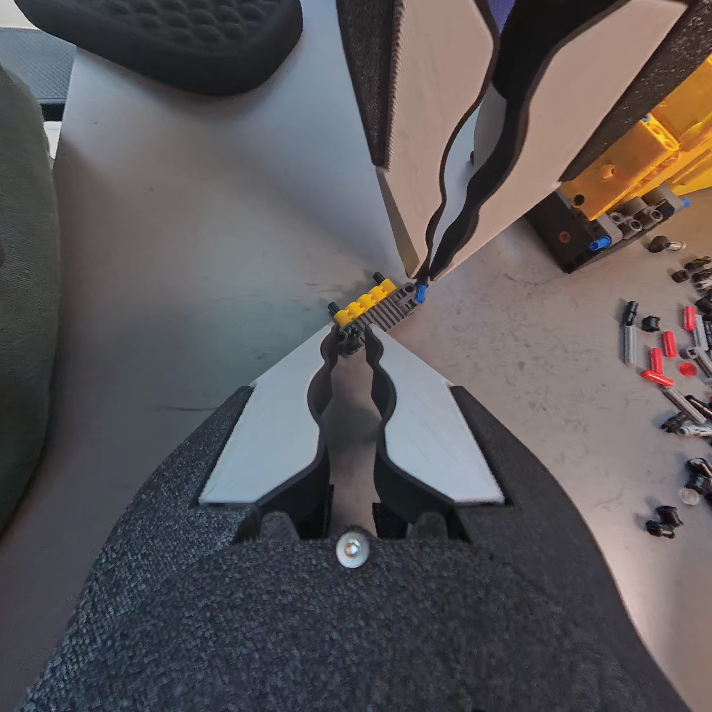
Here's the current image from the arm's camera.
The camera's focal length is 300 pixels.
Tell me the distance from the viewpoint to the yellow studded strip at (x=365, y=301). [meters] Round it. 0.16 m
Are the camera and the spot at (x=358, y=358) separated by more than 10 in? no
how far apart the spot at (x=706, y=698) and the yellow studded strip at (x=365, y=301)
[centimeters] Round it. 24 cm
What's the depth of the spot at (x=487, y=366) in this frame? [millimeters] 168 mm
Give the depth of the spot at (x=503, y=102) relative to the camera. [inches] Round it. 4 in
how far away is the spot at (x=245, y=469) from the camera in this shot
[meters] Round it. 0.07 m
